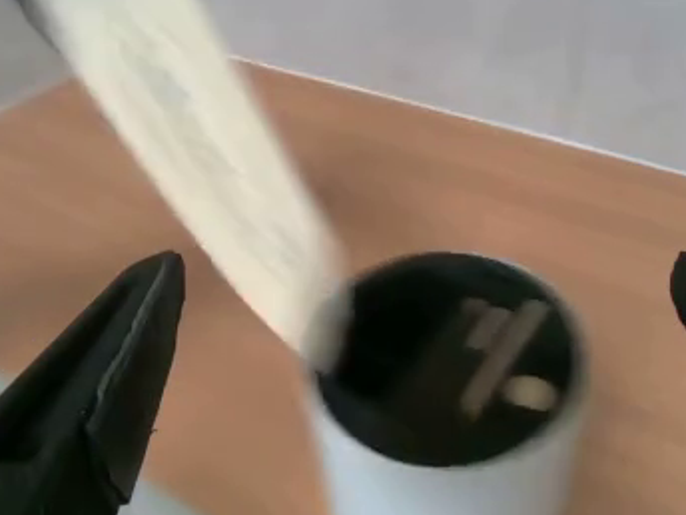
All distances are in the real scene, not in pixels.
Prompt: How far is it from the spot at (x=453, y=130) over to the spot at (x=425, y=56)? Roughly is fine. Write numbers in words.
Response: one hundred three millimetres

Prompt: Verify: the holder at (x=445, y=486) has smaller depth from the camera than the spot at (x=463, y=78).
Response: yes

Prompt: What's nearer the camera in this picture, the spot at (x=18, y=460) or the spot at (x=411, y=476)?
Response: the spot at (x=18, y=460)

